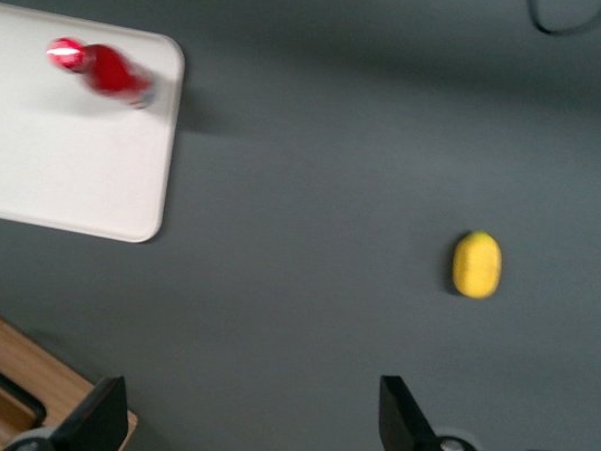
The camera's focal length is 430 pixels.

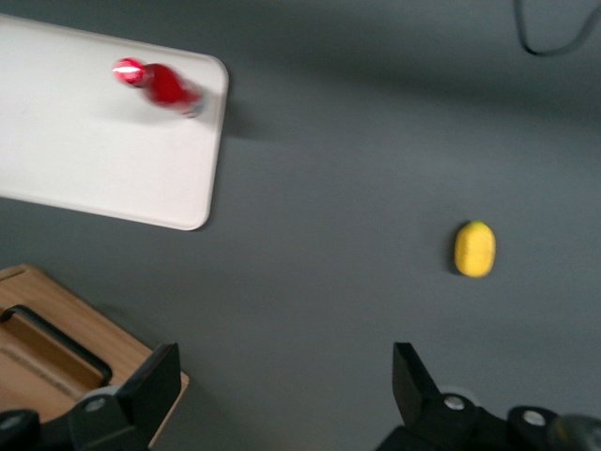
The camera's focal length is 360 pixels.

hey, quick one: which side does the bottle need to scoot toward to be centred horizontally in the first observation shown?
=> right
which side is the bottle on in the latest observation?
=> left
